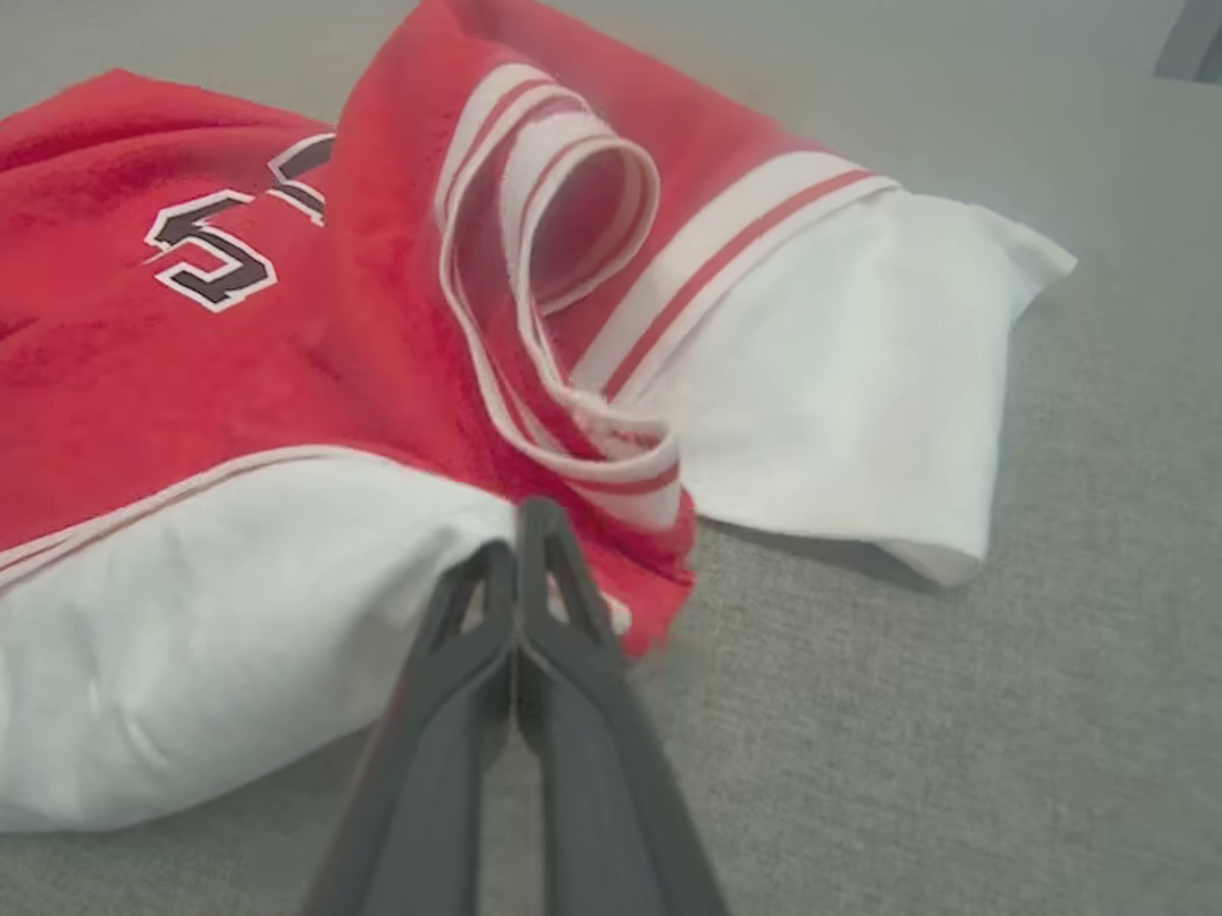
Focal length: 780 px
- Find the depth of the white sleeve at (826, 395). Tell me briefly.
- The white sleeve at (826, 395) is at a depth of 181 millimeters.
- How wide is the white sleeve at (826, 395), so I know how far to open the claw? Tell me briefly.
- Edge to edge, the white sleeve at (826, 395) spans 70 millimeters.
